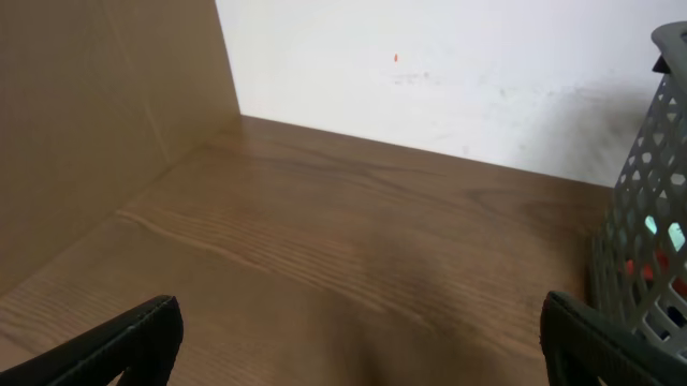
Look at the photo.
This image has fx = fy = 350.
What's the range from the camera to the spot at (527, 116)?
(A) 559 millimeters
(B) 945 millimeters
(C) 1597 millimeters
A

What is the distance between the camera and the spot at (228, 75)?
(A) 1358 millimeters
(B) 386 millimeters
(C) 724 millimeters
C

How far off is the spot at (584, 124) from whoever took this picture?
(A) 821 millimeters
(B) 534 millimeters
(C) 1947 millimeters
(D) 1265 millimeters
B

